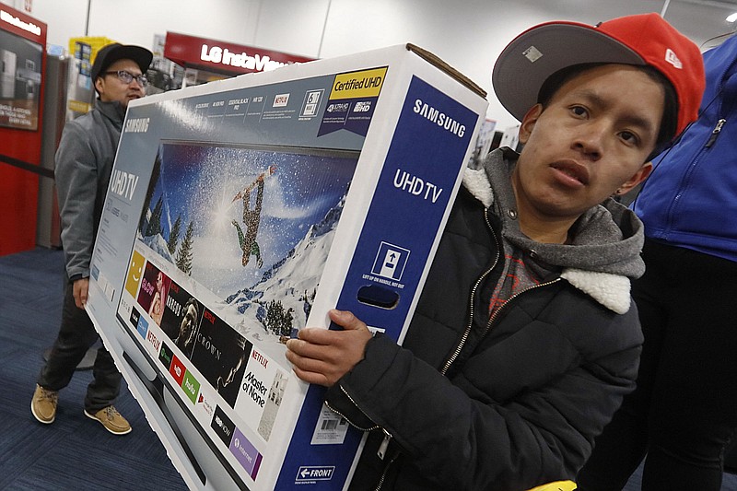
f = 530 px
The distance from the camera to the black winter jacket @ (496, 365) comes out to 83.5 cm.
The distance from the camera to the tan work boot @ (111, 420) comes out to 220.8 cm.
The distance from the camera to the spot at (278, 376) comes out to 68.7 cm.
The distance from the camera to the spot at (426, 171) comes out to 64.5 cm.
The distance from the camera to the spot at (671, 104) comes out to 87.4 cm.
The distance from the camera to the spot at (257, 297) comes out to 75.5 cm.
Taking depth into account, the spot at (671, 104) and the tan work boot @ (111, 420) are 228.4 cm apart.
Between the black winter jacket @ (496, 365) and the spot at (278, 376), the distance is 35.2 cm.
